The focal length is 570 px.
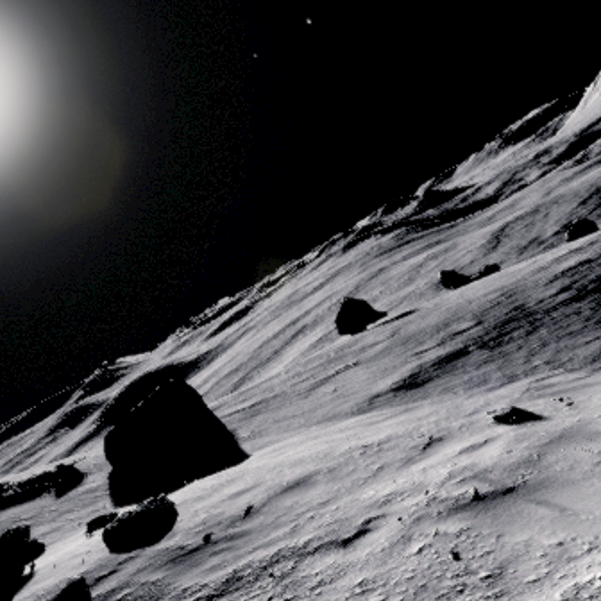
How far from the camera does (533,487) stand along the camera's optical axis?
5276 mm

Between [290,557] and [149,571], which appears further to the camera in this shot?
[149,571]

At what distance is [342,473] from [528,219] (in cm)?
7543

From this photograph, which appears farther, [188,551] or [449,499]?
[188,551]

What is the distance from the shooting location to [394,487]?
6.91 m

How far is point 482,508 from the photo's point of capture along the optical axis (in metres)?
5.16

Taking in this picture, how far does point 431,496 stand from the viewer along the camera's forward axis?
599 centimetres

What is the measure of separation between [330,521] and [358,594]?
2.24m

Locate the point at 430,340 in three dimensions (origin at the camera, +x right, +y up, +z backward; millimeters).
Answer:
(4596, -1458, -19459)

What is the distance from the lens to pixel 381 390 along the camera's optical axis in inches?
608

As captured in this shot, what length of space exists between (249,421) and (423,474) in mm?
12241

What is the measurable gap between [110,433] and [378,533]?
14.2 metres

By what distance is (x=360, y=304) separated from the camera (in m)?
34.4

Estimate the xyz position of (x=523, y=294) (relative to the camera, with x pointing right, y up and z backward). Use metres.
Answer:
(7.98, 0.17, -19.58)

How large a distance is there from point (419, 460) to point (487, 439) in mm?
984

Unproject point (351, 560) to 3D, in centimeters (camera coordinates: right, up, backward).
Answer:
(49, -242, -516)

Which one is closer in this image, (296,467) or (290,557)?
(290,557)

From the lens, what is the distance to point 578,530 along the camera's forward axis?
422 cm

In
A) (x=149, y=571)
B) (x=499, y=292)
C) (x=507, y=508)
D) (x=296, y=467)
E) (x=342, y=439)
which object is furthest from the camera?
(x=499, y=292)

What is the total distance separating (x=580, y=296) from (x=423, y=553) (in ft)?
46.5

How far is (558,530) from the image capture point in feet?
14.2

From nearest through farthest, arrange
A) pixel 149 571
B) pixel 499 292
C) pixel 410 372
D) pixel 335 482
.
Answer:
pixel 149 571 → pixel 335 482 → pixel 410 372 → pixel 499 292

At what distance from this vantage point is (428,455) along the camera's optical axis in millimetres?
7743
